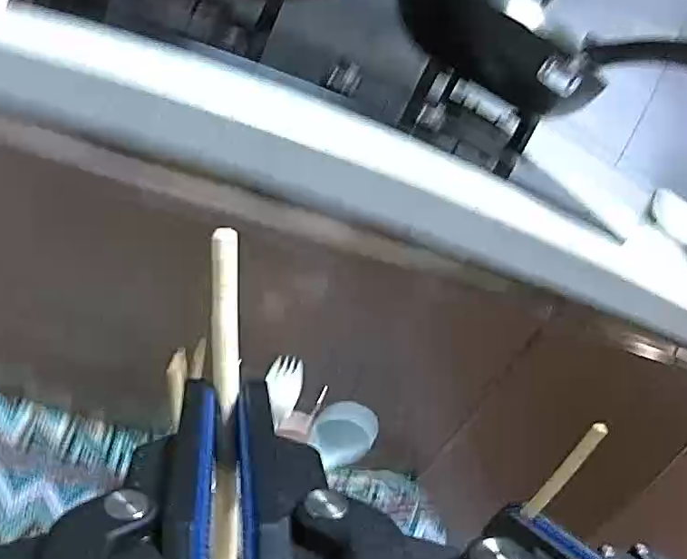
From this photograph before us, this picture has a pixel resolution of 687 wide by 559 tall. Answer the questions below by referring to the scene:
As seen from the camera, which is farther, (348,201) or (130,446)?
(130,446)

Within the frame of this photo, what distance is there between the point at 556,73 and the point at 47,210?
21.31 inches

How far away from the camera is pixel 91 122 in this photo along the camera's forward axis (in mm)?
325

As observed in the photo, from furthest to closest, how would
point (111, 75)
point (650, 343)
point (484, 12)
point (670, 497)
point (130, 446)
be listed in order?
point (670, 497), point (650, 343), point (484, 12), point (130, 446), point (111, 75)

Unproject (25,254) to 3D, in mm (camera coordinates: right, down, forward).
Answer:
(-241, -17, 375)

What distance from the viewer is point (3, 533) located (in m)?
0.351

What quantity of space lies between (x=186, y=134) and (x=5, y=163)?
133mm

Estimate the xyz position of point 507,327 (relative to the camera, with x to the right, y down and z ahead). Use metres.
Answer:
(0.164, 0.048, 0.536)

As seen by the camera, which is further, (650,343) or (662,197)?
(662,197)

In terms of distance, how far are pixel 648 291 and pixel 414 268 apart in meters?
0.296

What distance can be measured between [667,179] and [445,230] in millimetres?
1137

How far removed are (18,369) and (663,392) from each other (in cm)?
82.7

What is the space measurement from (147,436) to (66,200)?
10.66 inches

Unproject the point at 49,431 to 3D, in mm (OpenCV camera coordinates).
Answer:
(-268, 148, 455)

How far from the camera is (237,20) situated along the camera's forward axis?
608mm

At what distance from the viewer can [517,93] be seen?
0.630 metres

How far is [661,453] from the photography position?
848 mm

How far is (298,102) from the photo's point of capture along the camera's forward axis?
0.429 meters

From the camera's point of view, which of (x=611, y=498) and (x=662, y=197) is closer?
(x=611, y=498)

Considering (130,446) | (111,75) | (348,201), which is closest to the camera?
(111,75)

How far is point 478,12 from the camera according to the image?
0.561m

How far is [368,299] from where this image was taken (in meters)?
0.471

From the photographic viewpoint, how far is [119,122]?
331 millimetres
